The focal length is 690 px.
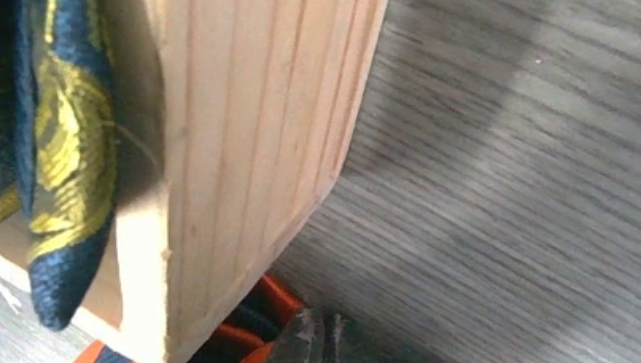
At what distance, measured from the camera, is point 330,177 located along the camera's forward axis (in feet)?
0.37

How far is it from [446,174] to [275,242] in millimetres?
30

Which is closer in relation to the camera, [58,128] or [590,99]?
[58,128]

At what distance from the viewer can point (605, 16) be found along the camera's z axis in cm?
8.3

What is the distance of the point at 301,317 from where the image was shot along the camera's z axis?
0.434 ft

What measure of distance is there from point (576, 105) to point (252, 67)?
0.05 metres

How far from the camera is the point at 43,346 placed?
25.4 centimetres

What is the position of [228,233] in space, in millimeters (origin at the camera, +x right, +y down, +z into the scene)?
(-11, 6, 81)

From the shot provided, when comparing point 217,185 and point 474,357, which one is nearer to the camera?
point 217,185

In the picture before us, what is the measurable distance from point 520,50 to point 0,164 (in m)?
0.06

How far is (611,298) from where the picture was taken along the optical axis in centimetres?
10.6

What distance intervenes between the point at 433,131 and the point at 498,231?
20 mm

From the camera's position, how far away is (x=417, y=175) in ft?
0.37

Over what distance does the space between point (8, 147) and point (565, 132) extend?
6.9 cm

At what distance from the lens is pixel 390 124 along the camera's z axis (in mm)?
109

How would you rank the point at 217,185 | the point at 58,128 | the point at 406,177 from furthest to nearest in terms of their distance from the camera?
the point at 406,177, the point at 217,185, the point at 58,128

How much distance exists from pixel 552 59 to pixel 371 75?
0.091ft

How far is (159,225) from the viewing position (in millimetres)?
65

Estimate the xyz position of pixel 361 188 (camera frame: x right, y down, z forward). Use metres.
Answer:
(0.007, 0.001, 0.121)

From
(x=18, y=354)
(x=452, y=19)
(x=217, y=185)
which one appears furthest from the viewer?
(x=18, y=354)

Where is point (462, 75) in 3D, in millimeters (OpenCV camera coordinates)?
(20, -15, 98)

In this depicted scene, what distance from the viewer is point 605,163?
0.09 m

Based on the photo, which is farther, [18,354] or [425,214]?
[18,354]
